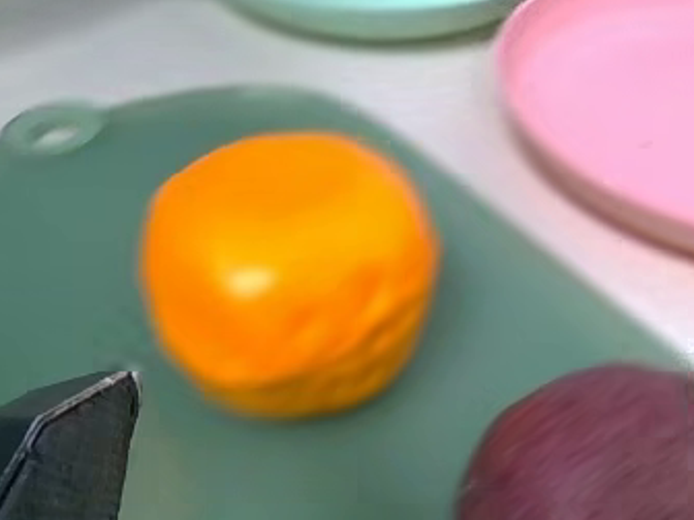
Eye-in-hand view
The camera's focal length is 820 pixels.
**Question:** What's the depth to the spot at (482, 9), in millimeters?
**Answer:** ~360 mm.

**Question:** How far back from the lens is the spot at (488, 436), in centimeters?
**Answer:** ~17.4 cm.

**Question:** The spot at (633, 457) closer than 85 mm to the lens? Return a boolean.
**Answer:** False

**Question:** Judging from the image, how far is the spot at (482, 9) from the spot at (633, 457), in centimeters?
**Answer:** ~25.6 cm.

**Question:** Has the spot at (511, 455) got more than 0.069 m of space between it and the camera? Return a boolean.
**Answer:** True

